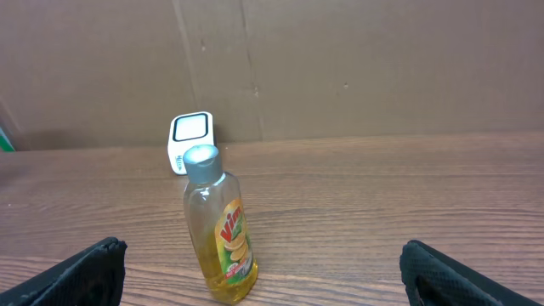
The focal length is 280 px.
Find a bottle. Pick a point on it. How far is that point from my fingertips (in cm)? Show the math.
Where the fingertips would meet: at (269, 253), depth ≈ 9.5 cm
Bottle: at (212, 199), depth ≈ 24.0 cm
Forward = object depth − fingertip depth = 24.0 − 9.5 = 14.5 cm
Right of the fingertips ≈ -4.9 cm
Down from the fingertips ≈ 0.7 cm
Straight-line distance = √(forward² + right² + down²) = √(14.5² + (-4.9)² + 0.7²) = 15.3 cm
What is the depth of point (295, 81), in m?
0.58
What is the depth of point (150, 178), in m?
0.56
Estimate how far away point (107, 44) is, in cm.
63.6
